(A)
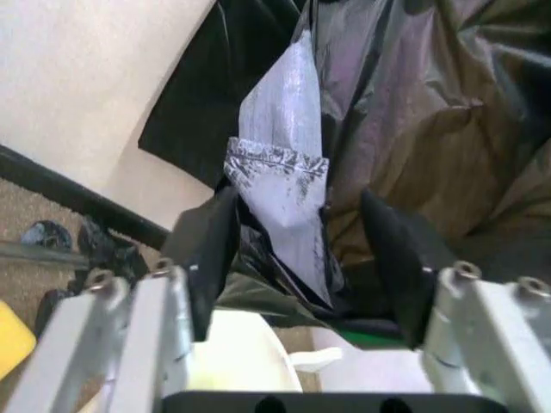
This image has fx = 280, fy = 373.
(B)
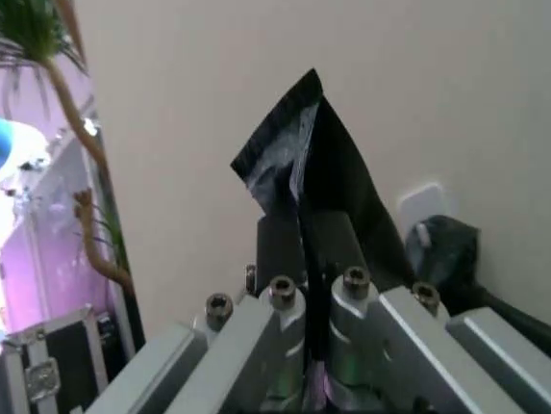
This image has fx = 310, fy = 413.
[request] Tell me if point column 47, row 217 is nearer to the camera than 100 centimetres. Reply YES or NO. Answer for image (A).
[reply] YES
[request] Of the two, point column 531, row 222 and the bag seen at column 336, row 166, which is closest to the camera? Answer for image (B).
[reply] The bag seen at column 336, row 166
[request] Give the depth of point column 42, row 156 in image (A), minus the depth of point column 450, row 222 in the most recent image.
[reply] 8.2 centimetres
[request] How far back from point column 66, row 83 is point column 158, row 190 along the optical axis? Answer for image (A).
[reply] About 13.6 centimetres
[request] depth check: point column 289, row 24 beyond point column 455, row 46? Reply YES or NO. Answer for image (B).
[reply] YES
